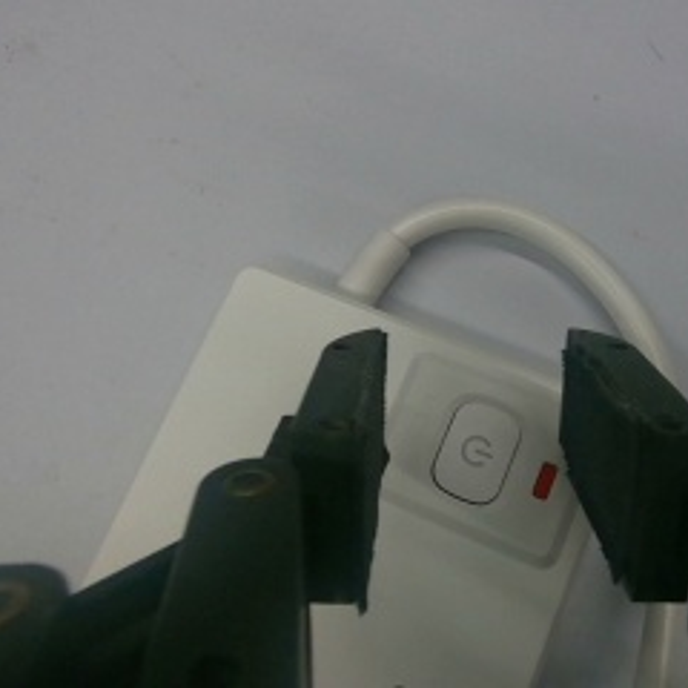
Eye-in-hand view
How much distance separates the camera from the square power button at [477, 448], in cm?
11.6cm or so.
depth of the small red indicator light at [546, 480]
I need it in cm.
About 11.4cm.
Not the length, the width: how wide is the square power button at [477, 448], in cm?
Best guess: 1.2cm.
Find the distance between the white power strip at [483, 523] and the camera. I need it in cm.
Approximately 11.4cm.
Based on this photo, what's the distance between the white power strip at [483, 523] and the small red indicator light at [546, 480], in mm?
Estimated: 14mm.
